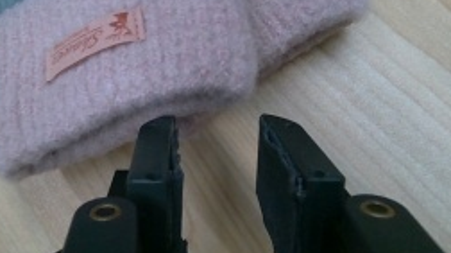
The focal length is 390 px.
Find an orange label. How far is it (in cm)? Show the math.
Location: (97, 43)
Edges: (47, 61), (142, 19)
Apparent size = √((142 - 47)² + (61 - 19)²) = 104 px
Real size ≈ 3.1 cm
Depth = focal length · real size / apparent size = 390 · 3.1 / 104 = 11.6 cm
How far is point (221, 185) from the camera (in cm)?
12.6
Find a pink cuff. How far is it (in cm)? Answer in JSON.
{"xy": [119, 94], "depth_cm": 10.6}
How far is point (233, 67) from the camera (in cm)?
10.9
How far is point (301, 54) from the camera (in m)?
0.132
